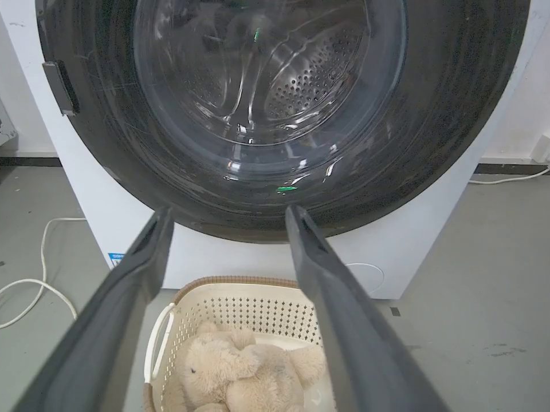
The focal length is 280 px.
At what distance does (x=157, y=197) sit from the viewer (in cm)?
37.8

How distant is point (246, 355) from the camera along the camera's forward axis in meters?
0.379

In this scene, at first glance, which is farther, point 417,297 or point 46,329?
point 417,297

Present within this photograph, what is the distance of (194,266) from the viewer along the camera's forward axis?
0.530 meters

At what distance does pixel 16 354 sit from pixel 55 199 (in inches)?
20.53

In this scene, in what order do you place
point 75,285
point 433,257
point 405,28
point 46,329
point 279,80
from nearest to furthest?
point 405,28 → point 279,80 → point 46,329 → point 75,285 → point 433,257

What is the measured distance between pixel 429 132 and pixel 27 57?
47.8 centimetres

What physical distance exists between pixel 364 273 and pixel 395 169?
0.259 metres

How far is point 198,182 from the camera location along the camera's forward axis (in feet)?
1.251

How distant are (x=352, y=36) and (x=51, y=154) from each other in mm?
1109

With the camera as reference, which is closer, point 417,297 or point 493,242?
point 417,297

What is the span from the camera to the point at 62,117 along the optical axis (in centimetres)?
32.9

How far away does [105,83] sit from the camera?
296 mm

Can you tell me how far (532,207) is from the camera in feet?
3.009

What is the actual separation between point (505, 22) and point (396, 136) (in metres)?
0.134

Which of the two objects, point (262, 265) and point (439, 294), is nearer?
point (262, 265)

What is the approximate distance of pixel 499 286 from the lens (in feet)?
2.270

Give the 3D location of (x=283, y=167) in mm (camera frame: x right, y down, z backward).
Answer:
(9, -55, -411)

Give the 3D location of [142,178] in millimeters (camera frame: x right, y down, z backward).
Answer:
(-183, -37, -360)

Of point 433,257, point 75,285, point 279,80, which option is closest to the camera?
point 279,80

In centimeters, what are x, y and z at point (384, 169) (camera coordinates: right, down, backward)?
(13.0, -4.5, -35.8)

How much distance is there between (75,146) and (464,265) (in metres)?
0.862

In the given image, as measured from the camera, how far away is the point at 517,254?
2.523 feet
